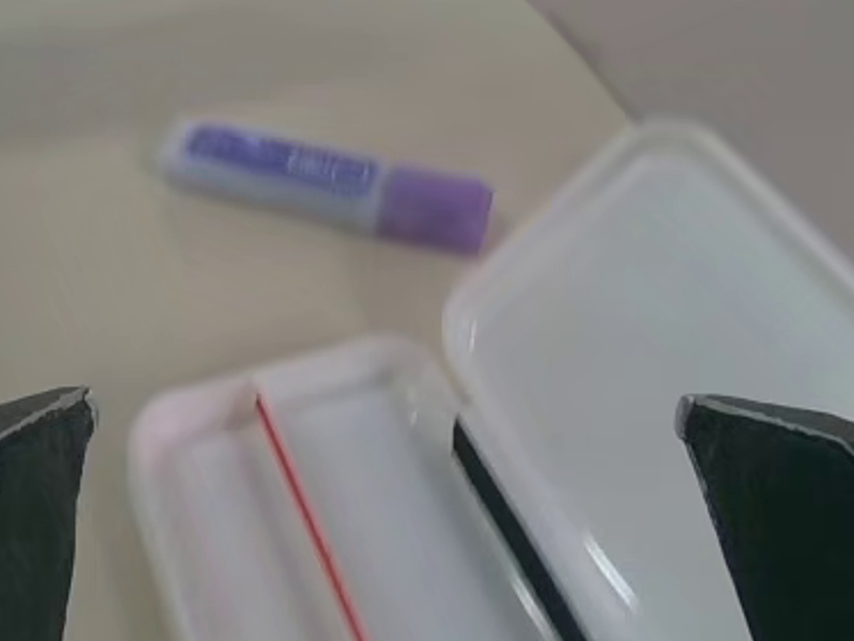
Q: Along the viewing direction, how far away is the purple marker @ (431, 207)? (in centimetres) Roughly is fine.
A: 30 centimetres
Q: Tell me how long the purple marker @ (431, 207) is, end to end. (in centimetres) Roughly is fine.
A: 11 centimetres
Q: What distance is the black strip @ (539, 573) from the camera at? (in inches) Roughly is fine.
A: 9 inches
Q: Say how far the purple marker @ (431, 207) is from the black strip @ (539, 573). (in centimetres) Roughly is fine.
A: 13 centimetres
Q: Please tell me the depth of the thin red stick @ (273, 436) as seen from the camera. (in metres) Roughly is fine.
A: 0.25 metres
